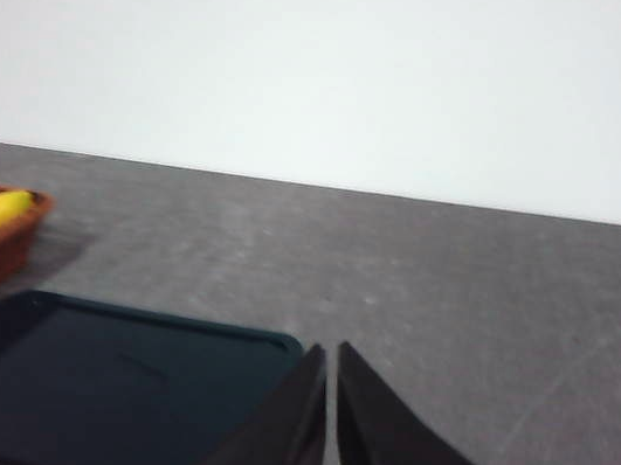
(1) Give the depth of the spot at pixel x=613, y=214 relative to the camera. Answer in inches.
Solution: 27.6 inches
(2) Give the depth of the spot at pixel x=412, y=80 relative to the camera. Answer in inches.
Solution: 27.0 inches
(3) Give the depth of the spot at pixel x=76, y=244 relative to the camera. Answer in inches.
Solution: 22.8 inches
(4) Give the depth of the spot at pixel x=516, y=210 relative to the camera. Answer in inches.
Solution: 28.6 inches
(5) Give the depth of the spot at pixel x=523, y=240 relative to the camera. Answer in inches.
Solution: 25.5 inches
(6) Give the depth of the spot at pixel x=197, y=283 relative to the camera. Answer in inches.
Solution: 20.6 inches
